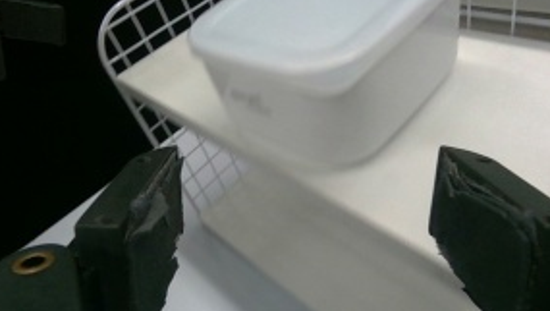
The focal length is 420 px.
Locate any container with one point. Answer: (336, 37)
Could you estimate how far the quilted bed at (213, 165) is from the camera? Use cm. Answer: no quilted bed visible
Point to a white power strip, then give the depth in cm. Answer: white power strip not visible
